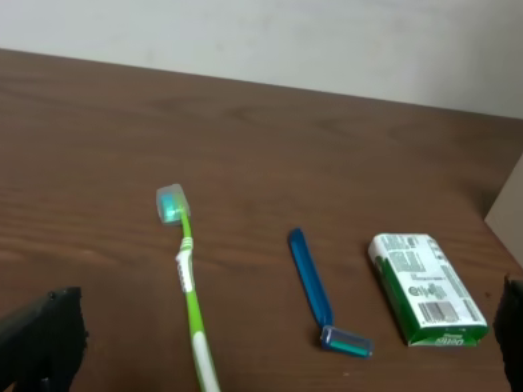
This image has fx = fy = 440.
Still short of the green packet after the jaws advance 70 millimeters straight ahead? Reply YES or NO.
YES
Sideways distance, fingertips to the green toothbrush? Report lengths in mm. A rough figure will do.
left 86
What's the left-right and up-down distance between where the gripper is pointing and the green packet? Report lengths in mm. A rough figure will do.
right 104, down 150
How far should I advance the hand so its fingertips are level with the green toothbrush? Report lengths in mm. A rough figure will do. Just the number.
219
